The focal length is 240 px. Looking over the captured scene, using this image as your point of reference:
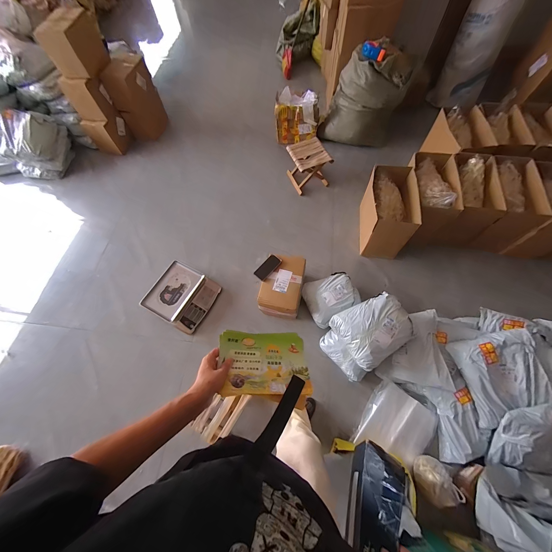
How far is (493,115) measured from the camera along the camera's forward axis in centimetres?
151.0

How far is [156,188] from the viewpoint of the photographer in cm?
172.8

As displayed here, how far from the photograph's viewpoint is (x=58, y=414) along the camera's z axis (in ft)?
4.231

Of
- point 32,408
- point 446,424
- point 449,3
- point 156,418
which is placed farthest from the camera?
point 449,3

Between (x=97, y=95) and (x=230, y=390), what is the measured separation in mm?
1996

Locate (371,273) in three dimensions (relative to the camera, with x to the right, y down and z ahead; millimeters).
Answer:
(564, -13, 1402)

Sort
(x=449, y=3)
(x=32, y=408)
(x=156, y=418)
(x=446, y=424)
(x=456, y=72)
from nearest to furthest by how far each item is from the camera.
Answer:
(x=156, y=418) → (x=446, y=424) → (x=32, y=408) → (x=449, y=3) → (x=456, y=72)

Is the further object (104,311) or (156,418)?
(104,311)

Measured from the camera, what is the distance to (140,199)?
1.675 m

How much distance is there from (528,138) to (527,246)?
2.070ft

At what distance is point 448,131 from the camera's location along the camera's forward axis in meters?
1.557

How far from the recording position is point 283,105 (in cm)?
166.0

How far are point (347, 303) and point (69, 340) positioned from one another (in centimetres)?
162.2

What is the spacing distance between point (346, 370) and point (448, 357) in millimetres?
457

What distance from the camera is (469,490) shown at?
0.942 meters

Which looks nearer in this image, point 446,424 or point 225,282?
point 446,424

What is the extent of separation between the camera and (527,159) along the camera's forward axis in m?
1.310

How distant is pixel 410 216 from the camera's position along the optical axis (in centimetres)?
130.6

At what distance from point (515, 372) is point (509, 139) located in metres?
1.411

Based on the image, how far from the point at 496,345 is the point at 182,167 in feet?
7.000

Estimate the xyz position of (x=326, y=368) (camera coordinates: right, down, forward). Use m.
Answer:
(0.268, 0.490, 1.266)

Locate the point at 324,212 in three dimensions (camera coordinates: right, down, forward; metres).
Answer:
(0.350, -0.461, 1.725)
